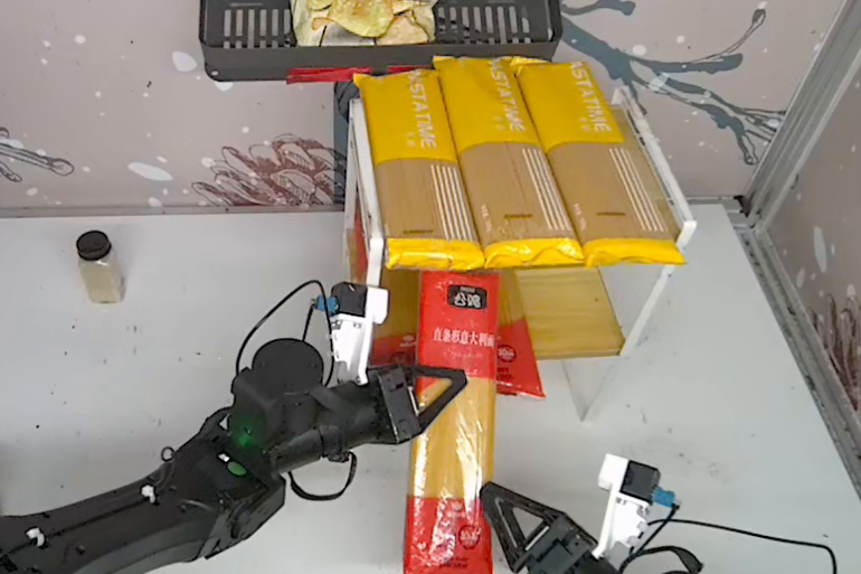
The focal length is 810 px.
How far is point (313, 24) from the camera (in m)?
0.894
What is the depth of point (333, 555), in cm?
87.7
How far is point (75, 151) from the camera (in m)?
1.210
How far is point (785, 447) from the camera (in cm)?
97.5
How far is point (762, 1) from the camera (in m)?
1.030
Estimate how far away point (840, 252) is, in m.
1.101
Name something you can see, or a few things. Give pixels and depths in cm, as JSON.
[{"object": "small spice jar black lid", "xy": [104, 279], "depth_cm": 108.9}]
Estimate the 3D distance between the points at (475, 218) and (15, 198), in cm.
81.2
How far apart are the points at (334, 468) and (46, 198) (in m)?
0.765
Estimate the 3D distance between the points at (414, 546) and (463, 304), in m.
0.223
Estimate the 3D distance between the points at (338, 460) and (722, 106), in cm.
81.5
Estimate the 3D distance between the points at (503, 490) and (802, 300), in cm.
71.0
